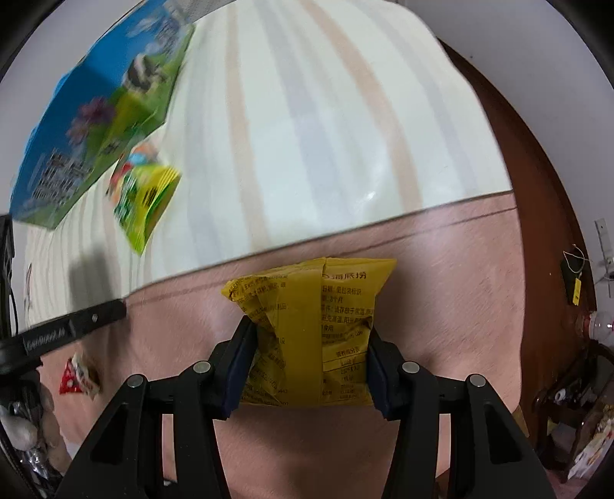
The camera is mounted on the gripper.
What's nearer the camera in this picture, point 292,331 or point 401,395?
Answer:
Point 401,395 sits closer.
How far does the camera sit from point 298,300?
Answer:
That's 8.6 centimeters.
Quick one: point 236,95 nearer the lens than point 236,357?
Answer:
Nope
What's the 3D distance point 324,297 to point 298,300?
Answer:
Estimated: 1.0 centimeters.
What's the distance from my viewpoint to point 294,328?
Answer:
8.6 centimeters.
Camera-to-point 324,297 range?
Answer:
It's 8.6 centimeters away.
